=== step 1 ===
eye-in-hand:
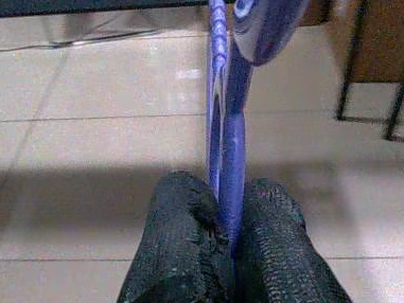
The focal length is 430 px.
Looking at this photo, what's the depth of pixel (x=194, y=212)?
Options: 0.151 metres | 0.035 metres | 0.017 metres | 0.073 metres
0.073 metres

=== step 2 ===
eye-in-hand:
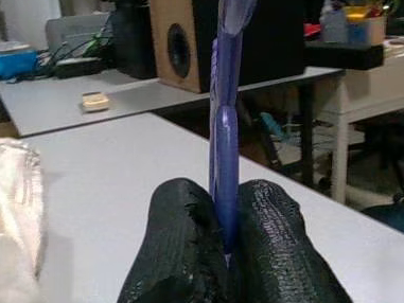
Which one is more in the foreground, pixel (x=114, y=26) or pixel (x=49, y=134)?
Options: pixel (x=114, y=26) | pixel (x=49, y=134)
pixel (x=49, y=134)

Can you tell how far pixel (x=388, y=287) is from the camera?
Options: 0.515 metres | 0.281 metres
0.281 metres

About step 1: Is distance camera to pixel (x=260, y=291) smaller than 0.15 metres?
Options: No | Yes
Yes

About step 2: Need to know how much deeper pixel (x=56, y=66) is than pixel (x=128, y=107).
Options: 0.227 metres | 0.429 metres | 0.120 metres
0.429 metres

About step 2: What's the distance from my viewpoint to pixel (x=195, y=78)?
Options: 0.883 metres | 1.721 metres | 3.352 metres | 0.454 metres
0.883 metres

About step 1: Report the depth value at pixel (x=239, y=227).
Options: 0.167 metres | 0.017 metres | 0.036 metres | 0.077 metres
0.077 metres

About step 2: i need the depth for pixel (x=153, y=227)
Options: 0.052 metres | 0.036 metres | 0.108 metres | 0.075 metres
0.075 metres

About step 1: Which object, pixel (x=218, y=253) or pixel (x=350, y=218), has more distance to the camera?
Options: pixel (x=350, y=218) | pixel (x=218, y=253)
pixel (x=350, y=218)

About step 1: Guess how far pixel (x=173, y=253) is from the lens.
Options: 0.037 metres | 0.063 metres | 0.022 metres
0.063 metres

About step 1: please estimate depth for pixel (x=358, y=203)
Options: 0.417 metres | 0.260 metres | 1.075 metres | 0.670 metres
1.075 metres

